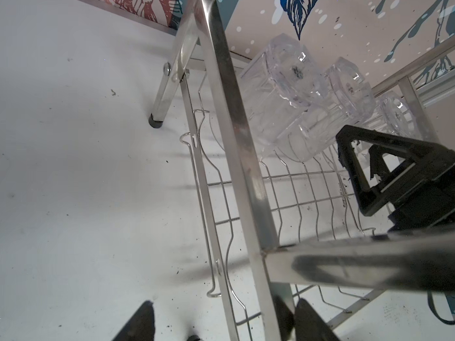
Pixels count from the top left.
1. Looking at this photo, what's the depth of the dish rack seen at (259, 219)?
104 millimeters
2. Is the arm lined up on the dish rack seen at (259, 219), give or take 19 millimeters? Reply YES or NO.
NO
